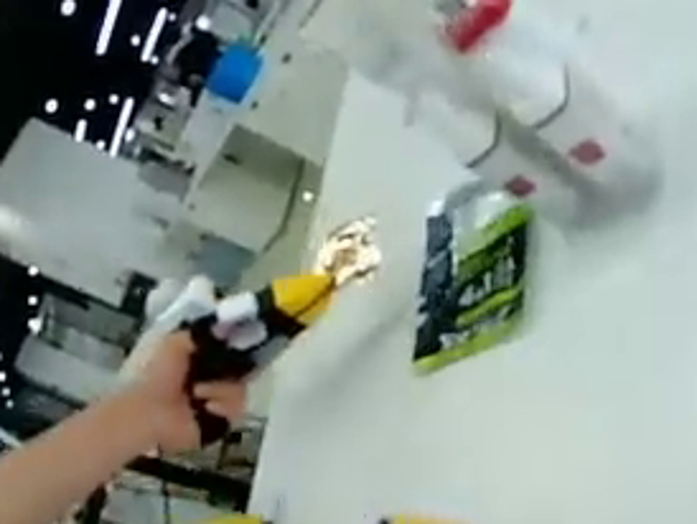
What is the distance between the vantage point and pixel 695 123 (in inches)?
9.36

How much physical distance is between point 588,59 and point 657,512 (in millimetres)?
307

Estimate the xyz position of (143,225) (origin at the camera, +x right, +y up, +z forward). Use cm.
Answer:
(-177.7, 33.3, 440.1)

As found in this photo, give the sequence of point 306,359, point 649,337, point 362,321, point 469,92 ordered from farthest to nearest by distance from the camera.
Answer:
1. point 306,359
2. point 362,321
3. point 469,92
4. point 649,337

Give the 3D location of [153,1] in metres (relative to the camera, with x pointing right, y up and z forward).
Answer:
(-2.084, 2.873, 5.047)

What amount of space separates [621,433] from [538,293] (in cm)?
11.1

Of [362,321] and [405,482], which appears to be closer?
[405,482]

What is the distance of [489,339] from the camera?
321 millimetres

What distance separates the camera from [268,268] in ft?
12.215

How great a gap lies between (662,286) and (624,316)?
0.026 meters

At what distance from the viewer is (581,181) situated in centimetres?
27.2

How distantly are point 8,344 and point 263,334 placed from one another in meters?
5.421

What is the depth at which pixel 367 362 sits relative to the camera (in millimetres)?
458

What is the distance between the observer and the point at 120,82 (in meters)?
4.936

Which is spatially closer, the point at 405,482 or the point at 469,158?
the point at 469,158

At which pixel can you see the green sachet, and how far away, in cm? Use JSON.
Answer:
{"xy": [474, 286], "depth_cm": 36.1}

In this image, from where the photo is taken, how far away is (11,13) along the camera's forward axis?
3212 millimetres

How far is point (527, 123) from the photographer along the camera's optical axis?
0.757 ft
